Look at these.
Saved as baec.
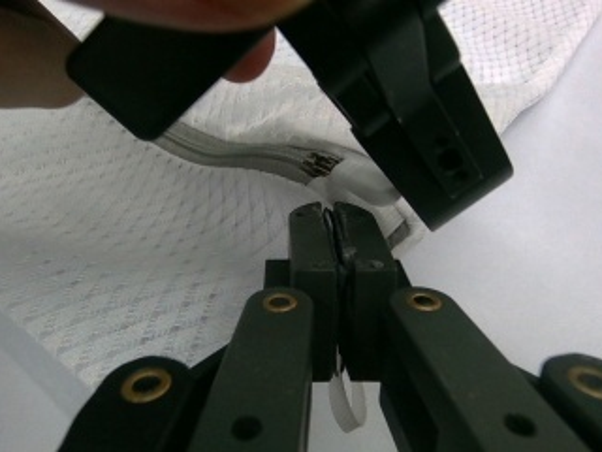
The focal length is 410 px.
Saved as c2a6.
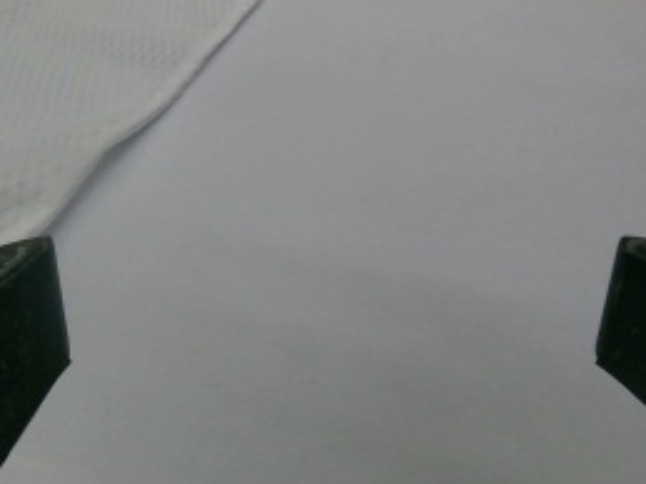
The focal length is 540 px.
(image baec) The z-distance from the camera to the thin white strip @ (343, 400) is ninety-three millimetres.
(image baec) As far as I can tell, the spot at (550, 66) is two hundred twenty-five millimetres from the camera.
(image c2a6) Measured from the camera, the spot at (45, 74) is two hundred ninety-three millimetres away.
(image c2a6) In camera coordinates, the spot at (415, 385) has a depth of one hundred seventy-one millimetres.
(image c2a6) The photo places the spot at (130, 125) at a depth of two hundred fifty-seven millimetres.
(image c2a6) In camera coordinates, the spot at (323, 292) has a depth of one hundred ninety-five millimetres.
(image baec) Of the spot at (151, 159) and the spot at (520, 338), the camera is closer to the spot at (520, 338).
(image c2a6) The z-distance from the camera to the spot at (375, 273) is two hundred one millimetres.
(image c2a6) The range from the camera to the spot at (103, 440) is one hundred fifty-eight millimetres.
